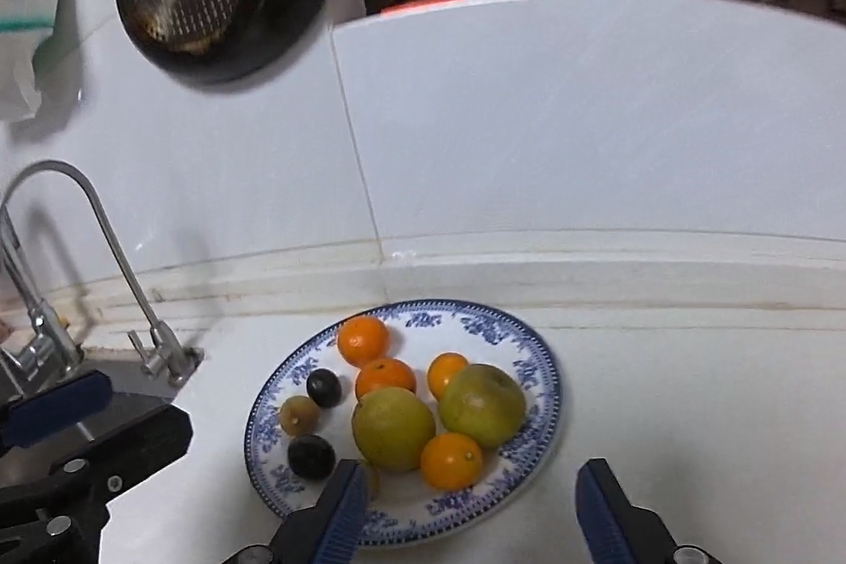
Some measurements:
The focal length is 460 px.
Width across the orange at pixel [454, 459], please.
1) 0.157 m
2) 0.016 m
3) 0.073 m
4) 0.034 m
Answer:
4)
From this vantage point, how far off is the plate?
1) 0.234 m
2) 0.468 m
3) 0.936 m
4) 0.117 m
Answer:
1)
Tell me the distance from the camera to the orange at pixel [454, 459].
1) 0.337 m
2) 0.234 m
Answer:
2)
